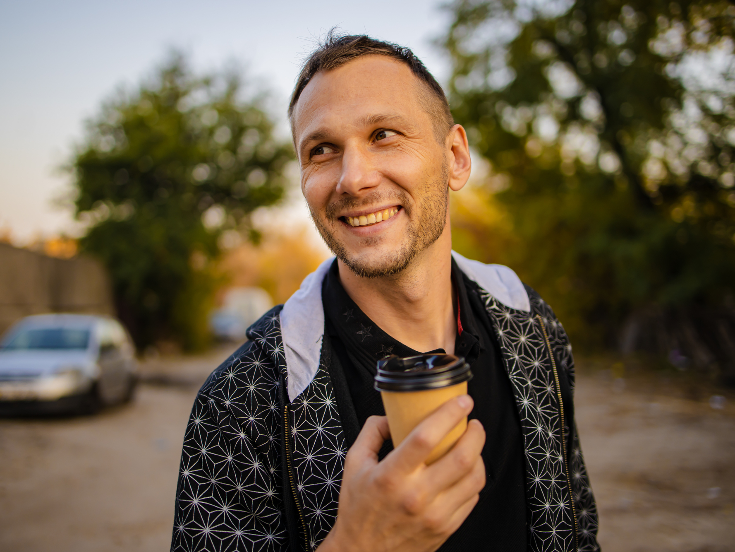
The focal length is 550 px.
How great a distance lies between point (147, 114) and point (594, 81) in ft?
52.2

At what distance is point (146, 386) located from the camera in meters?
15.0

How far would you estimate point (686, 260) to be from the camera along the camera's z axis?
11927mm

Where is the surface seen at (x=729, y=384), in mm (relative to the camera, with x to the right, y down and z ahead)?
(6681, 2007, 10408)

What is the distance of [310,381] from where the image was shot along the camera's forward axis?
1628 millimetres

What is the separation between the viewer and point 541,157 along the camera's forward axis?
48.8ft

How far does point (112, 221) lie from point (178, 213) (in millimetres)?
2406

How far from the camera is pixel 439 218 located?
1831mm

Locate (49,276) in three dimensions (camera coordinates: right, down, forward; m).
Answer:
(-9.08, 0.02, 15.50)

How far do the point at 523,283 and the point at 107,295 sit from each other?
2084 cm

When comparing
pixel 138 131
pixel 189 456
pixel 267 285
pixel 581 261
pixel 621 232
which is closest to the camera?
pixel 189 456

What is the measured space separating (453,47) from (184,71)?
1395cm

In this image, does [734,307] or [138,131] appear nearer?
[734,307]

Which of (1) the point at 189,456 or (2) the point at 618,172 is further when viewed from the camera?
(2) the point at 618,172

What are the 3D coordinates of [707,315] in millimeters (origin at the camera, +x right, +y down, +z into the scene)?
(7369, 860, 12205)

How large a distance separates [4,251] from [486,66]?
12335 millimetres

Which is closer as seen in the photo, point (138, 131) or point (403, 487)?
point (403, 487)

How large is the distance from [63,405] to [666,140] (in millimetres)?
12935

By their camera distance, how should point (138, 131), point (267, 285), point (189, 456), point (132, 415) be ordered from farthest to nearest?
point (267, 285) → point (138, 131) → point (132, 415) → point (189, 456)

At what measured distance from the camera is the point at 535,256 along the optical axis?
1669 centimetres

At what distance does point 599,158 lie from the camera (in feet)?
43.3

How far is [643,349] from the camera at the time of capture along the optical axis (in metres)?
15.0

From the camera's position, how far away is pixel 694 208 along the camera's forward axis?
39.5 feet
